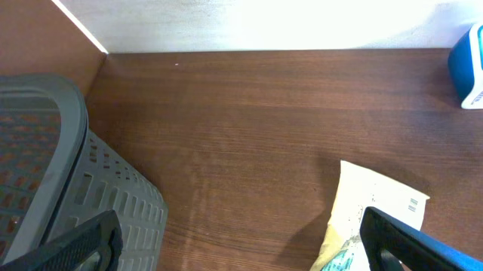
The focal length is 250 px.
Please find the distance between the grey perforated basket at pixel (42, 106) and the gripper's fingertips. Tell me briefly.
0.27 metres from the fingertips.
